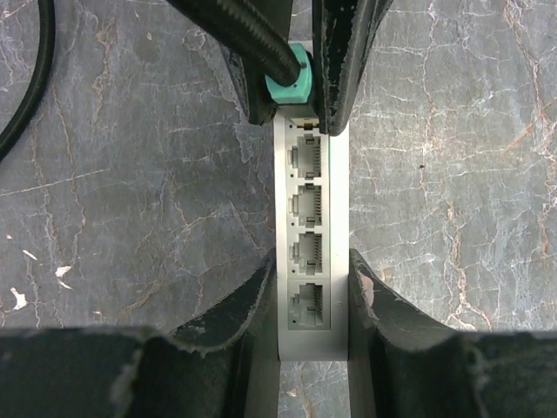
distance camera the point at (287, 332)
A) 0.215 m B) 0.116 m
B) 0.116 m
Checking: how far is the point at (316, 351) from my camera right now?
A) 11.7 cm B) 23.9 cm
A) 11.7 cm
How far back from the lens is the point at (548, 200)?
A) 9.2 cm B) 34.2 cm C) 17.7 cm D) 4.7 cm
C) 17.7 cm
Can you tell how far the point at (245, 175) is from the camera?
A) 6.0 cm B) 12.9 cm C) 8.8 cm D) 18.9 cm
D) 18.9 cm
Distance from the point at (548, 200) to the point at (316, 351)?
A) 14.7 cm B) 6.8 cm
A) 14.7 cm
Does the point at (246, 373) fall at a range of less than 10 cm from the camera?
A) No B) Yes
B) Yes
